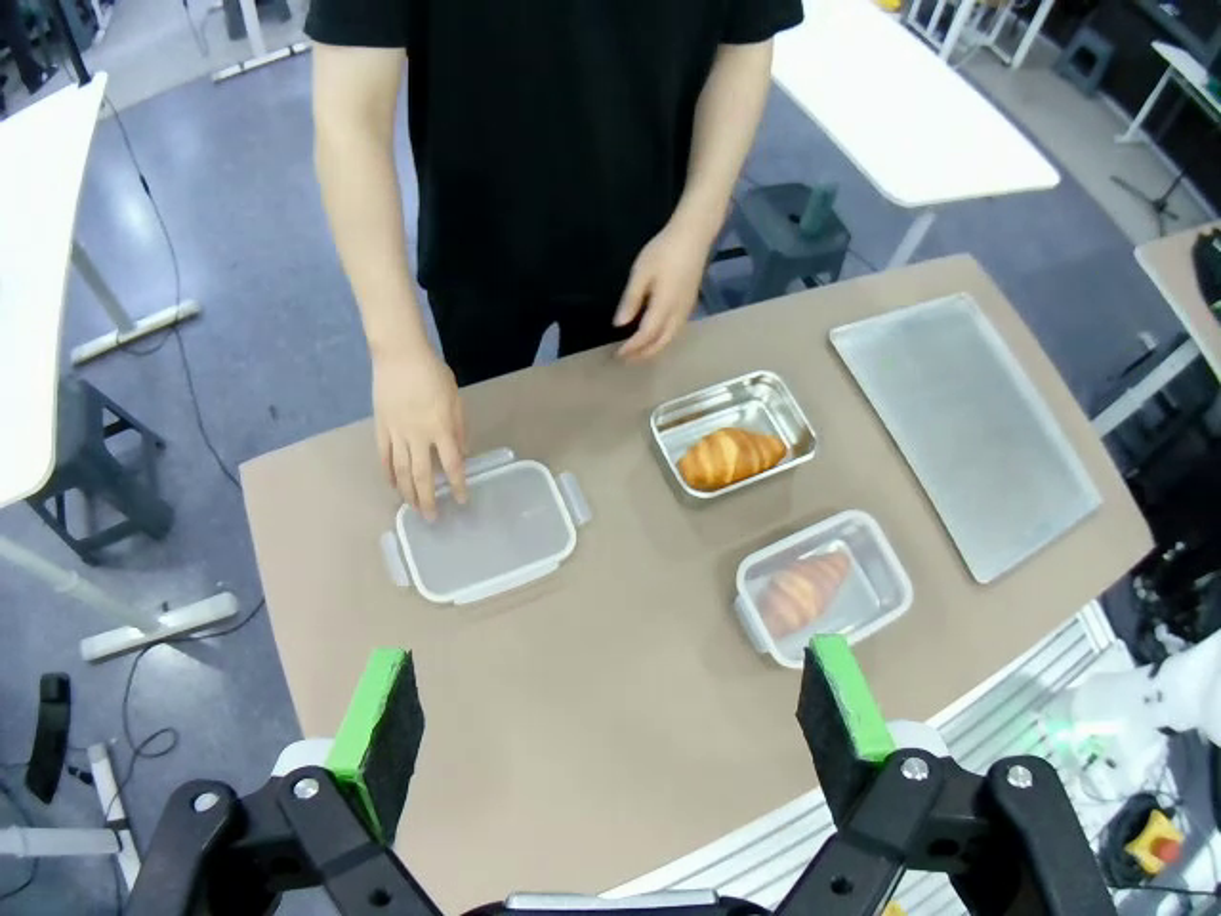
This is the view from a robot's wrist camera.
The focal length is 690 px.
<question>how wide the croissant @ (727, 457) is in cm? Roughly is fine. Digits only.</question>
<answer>6</answer>
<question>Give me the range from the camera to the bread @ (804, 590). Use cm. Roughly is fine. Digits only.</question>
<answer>77</answer>
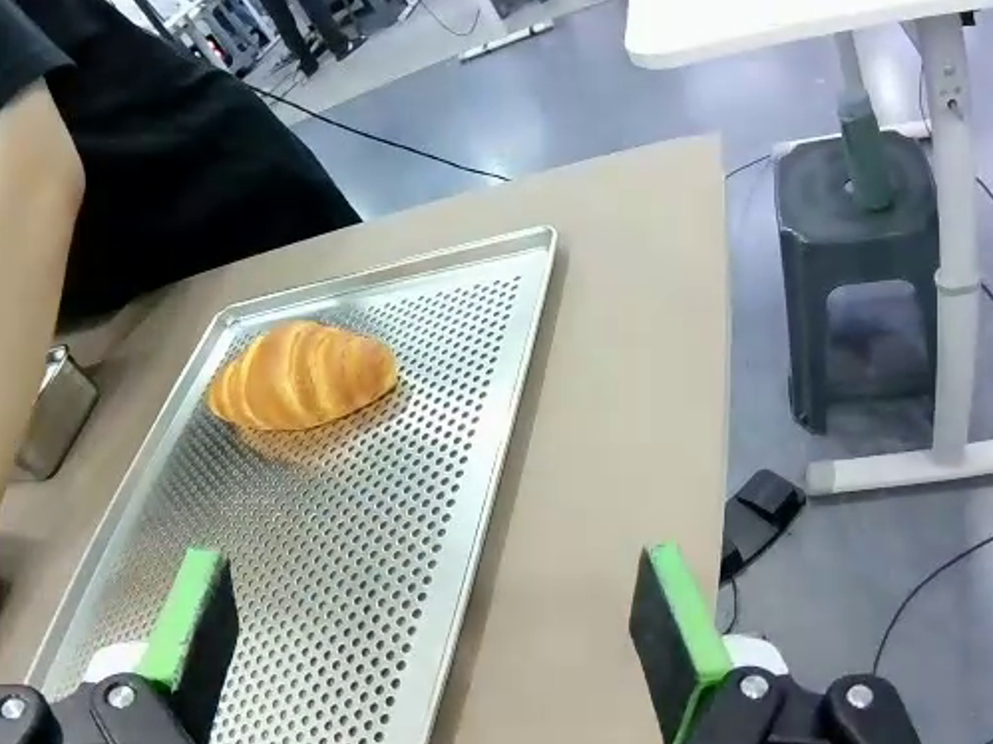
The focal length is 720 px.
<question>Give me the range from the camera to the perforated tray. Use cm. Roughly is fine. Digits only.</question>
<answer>36</answer>
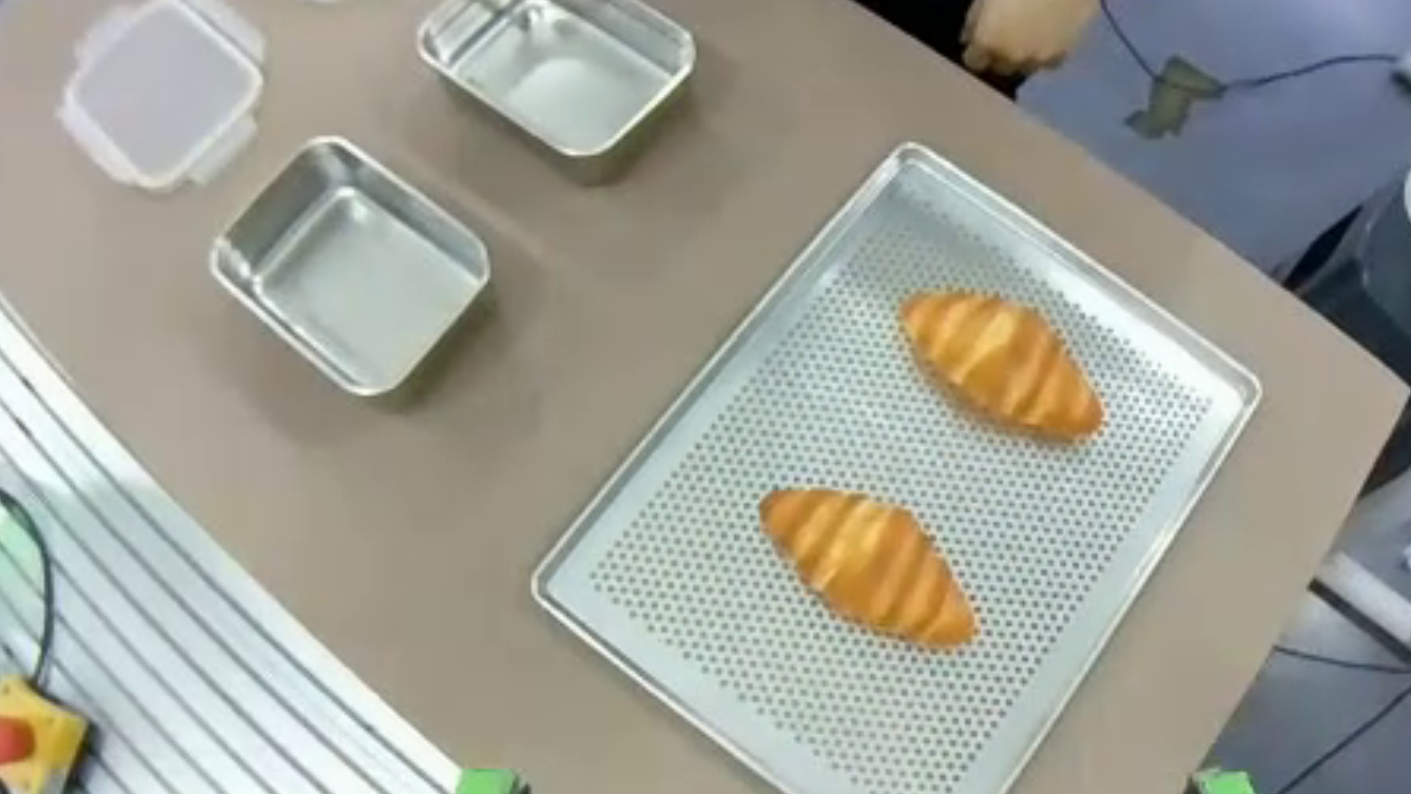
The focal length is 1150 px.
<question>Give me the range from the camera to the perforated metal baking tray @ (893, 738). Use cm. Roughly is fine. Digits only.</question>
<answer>68</answer>
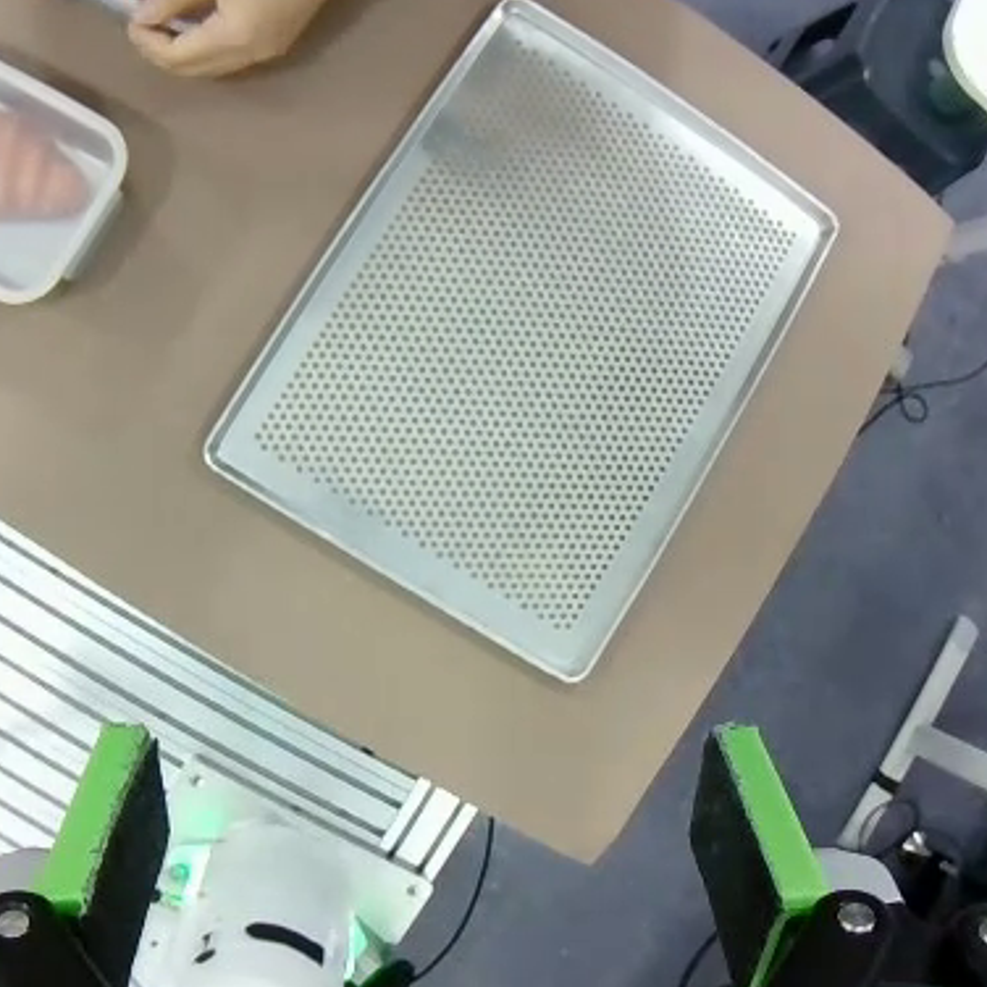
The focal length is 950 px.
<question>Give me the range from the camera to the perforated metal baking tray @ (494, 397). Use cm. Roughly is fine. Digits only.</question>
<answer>65</answer>
